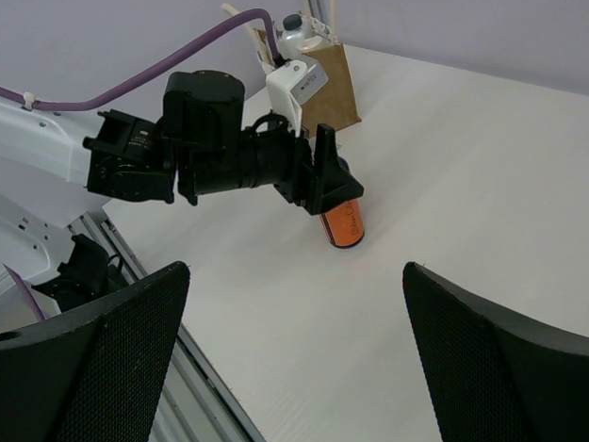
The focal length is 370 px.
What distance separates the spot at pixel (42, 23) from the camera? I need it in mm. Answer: about 613 mm
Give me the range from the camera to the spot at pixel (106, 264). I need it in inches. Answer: about 20.7 in
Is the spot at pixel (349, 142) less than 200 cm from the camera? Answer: yes
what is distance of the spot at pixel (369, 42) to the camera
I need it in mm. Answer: about 887 mm
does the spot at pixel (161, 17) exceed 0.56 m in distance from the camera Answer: yes
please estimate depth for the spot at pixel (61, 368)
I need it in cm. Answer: about 7.3 cm
